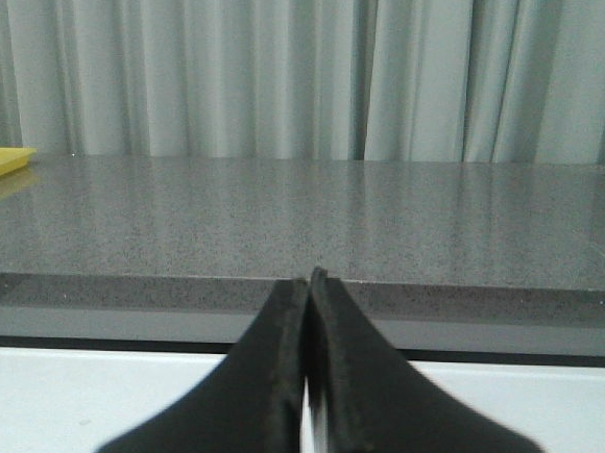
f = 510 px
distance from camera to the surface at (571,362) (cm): 58.5
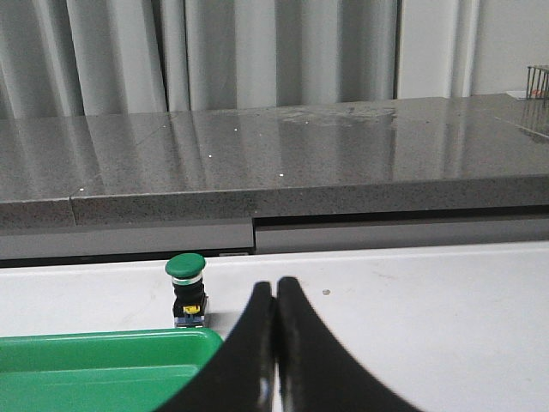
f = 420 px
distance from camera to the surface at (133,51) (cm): 105.0
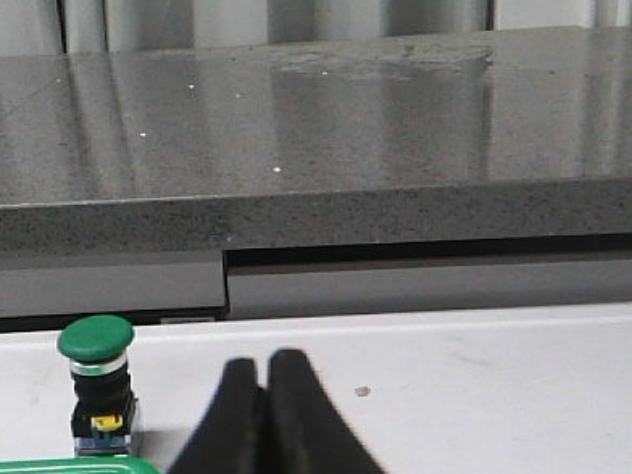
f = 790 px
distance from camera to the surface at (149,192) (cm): 53.1
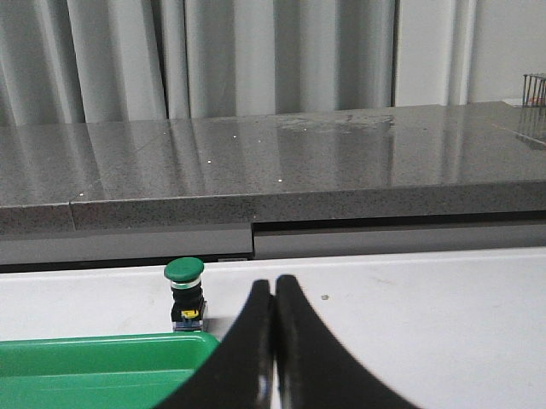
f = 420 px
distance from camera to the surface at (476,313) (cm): 43.8
